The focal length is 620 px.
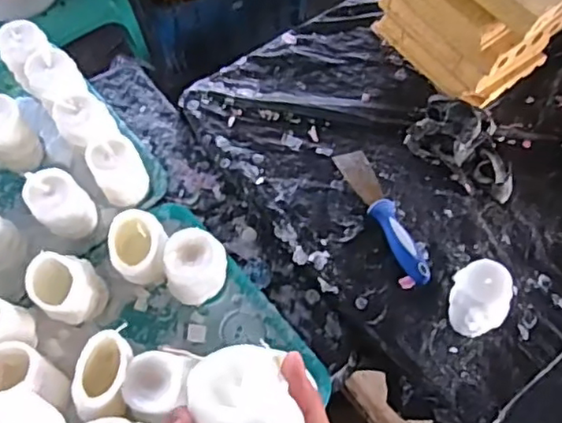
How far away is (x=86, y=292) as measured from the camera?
72.6cm

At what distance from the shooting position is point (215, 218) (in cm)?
85.0

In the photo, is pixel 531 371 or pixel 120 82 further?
pixel 120 82

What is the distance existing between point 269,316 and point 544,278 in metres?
0.355

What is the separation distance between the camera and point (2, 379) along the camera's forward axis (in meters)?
0.705

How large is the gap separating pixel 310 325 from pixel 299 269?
0.076 metres

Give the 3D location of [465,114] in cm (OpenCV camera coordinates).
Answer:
(25.3, -13.2, 82.3)

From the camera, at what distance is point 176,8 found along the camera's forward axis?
1.598 meters

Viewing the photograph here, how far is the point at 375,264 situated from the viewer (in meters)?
0.775

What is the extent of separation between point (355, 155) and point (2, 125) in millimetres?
451

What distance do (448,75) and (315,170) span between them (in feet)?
0.789

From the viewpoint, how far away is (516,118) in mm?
883

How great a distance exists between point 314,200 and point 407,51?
0.287 meters

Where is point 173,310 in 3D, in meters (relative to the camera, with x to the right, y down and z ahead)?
(-0.135, 0.124, 0.793)

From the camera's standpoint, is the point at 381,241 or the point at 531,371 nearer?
the point at 531,371

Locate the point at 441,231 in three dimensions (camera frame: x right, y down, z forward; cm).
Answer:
(21.1, 2.6, 79.8)

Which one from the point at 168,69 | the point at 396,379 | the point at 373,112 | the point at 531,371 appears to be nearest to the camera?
the point at 531,371

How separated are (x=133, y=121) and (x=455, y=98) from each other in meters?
0.466

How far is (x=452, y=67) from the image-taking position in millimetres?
848

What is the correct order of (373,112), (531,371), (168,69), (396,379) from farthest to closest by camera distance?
(168,69)
(373,112)
(396,379)
(531,371)

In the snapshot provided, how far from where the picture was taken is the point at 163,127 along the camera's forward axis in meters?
0.912

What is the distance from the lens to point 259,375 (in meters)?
0.354
